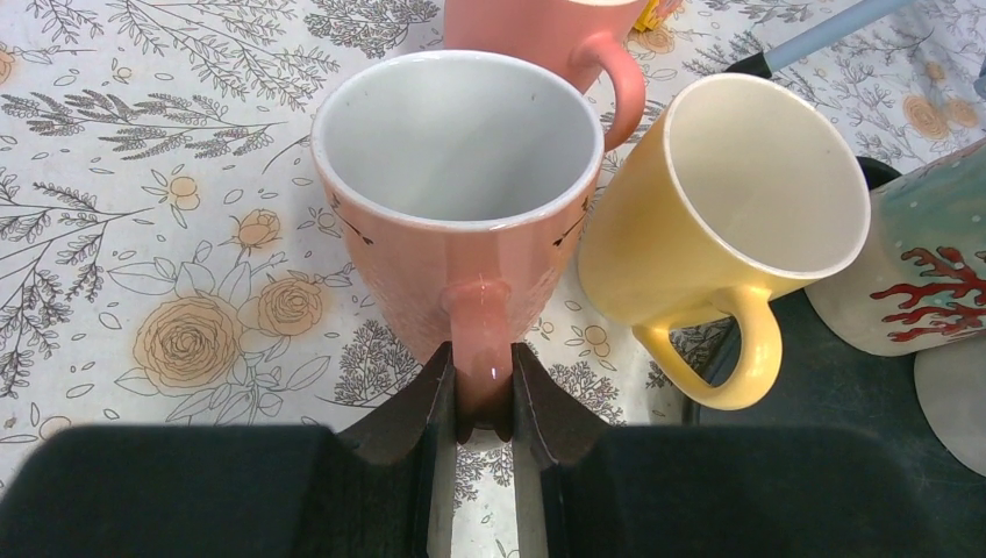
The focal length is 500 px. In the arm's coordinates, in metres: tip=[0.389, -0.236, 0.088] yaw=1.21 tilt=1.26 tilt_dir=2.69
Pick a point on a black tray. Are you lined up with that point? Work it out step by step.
Black tray: at (843, 388)
Spot straight below the gripper: (488, 347)
Offset right in the picture ≈ 0.215 m
Offset up in the picture ≈ 0.007 m (measured in the arm's xy plane; from this camera angle, the point appears below the landing spot)
Picture right, in the arm's axes = (cos(yaw), sin(yaw)) = (cos(1.21), sin(1.21)) = (0.353, 0.936)
Picture up, in the arm's axes = (-sin(yaw), cos(yaw)) = (-0.936, 0.353)
Move = offset right × picture right + offset up × picture up = 0.215 × (0.353, 0.936) + 0.007 × (-0.936, 0.353) = (0.069, 0.204) m
New position = tip + move = (0.389, -0.236) + (0.069, 0.204) = (0.458, -0.032) m
Length of the move = √(0.069² + 0.204²) = 0.215 m
Lined up (within 0.02 m)? 0.215 ≥ 0.02, so no
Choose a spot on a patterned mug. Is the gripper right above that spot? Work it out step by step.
Patterned mug: at (901, 305)
Spot straight below the gripper: (488, 347)
Offset right in the picture ≈ 0.216 m
Offset up in the picture ≈ 0.042 m
Picture right, in the arm's axes = (cos(yaw), sin(yaw)) = (cos(1.21), sin(1.21)) = (0.353, 0.936)
Picture up, in the arm's axes = (-sin(yaw), cos(yaw)) = (-0.936, 0.353)
Move = offset right × picture right + offset up × picture up = 0.216 × (0.353, 0.936) + 0.042 × (-0.936, 0.353) = (0.037, 0.217) m
New position = tip + move = (0.389, -0.236) + (0.037, 0.217) = (0.426, -0.019) m
Length of the move = √(0.037² + 0.217²) = 0.220 m
Lined up (within 0.02 m)? 0.220 ≥ 0.02, so no
